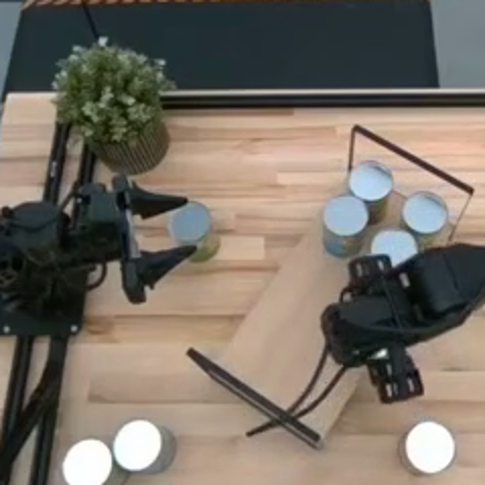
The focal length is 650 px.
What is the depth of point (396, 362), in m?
0.786
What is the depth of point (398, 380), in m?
0.773
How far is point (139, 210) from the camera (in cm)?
91.2
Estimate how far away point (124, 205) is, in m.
0.895
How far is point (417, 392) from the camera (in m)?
0.774
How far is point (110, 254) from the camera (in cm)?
84.6
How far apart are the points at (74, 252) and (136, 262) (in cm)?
9.0
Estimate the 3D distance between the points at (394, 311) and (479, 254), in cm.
10.6
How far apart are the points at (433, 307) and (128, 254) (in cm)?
41.2
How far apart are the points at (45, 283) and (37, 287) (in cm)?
1.4
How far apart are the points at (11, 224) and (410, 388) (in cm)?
51.2
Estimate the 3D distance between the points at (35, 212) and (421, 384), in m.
0.505
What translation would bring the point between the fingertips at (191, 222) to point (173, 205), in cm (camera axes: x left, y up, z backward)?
3.1, 2.2, -2.5
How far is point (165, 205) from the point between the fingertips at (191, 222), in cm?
5.2
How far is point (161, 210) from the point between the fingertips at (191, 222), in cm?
5.9
